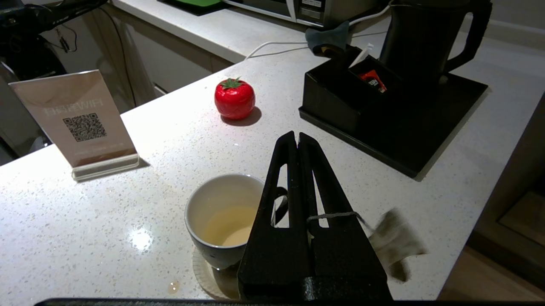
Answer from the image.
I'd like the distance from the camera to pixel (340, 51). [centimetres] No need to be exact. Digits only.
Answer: 70
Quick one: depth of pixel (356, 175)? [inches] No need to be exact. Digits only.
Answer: 17
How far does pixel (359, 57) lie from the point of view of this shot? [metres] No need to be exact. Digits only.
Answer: 0.54
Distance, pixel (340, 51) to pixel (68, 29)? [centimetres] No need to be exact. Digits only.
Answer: 134
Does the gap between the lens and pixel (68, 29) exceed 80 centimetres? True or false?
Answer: true
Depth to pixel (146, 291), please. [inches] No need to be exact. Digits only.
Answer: 12
